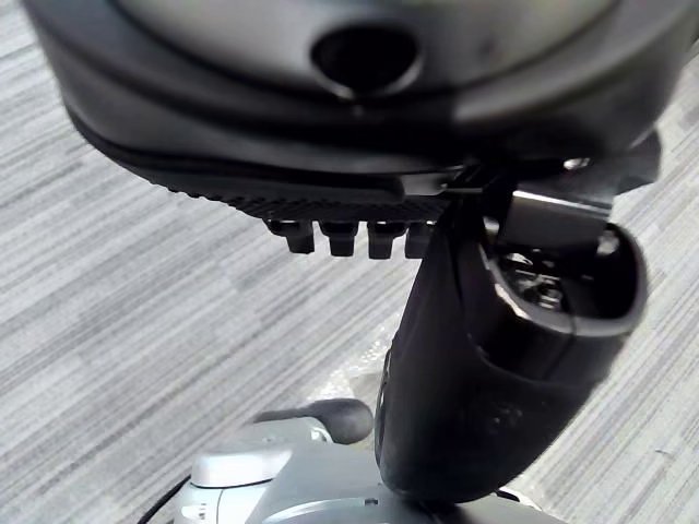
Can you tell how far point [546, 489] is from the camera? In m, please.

The depth is 0.587 metres.

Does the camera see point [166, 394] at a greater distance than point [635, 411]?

No.

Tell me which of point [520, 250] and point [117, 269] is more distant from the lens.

Point [117, 269] is further.

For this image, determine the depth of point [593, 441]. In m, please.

It's about 0.614 metres away.

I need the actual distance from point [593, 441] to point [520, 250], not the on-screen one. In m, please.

Just about 0.760 metres.

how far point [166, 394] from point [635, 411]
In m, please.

My estimate is 0.866 metres.

